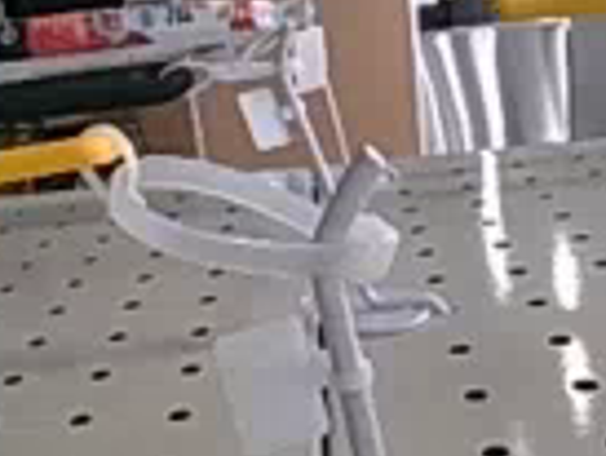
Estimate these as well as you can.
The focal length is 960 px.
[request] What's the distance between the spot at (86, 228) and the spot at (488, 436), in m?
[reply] 0.260 m
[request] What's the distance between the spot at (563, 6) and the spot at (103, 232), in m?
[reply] 0.230 m
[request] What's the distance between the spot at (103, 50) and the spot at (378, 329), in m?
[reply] 0.218 m
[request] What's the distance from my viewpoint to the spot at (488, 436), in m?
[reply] 0.249 m
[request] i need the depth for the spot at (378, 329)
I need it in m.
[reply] 0.312 m
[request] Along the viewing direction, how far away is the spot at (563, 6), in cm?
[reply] 43.5 cm
